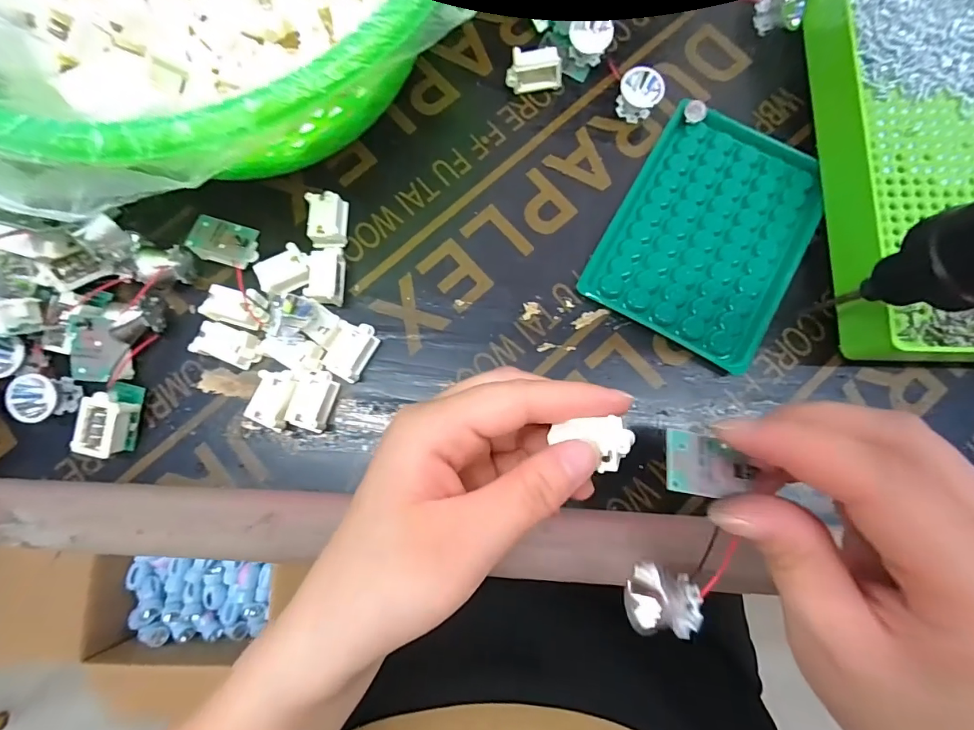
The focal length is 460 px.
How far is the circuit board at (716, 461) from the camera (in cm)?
14.4
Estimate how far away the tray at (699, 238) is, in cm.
24.5
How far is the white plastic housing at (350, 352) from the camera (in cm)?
23.2
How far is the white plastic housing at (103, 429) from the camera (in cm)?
22.0
